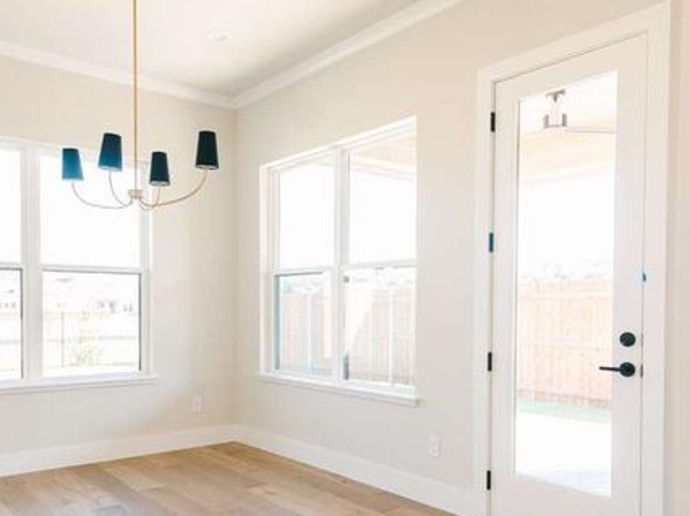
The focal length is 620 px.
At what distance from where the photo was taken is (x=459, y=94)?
145 inches

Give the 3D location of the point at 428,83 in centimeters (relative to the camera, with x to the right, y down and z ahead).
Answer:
(48, -101, 387)

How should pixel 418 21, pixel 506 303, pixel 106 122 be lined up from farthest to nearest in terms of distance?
pixel 106 122 > pixel 418 21 > pixel 506 303

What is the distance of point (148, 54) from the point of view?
449 centimetres

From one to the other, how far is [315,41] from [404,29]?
2.20 ft

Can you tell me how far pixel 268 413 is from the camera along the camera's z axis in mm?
5005

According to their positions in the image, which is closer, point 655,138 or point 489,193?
point 655,138

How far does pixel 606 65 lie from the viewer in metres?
3.05

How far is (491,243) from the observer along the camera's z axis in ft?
11.2

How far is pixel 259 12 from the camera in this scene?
3939 mm

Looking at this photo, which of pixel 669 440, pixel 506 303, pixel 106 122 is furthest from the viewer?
pixel 106 122

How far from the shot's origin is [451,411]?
3590mm

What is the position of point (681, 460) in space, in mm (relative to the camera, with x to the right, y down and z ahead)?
(1217, 747, 2312)

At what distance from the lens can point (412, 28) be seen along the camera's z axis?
157 inches

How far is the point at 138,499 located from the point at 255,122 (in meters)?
3.13

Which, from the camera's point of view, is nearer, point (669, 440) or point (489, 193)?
point (669, 440)

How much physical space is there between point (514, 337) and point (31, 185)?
344 centimetres

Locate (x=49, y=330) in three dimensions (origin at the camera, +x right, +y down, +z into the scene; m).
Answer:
(-2.19, 0.54, 4.42)

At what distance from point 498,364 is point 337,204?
1.77 metres

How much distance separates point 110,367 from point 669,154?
395 cm

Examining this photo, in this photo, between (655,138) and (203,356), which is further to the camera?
(203,356)

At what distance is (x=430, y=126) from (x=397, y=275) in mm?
940

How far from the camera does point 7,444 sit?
13.4 feet
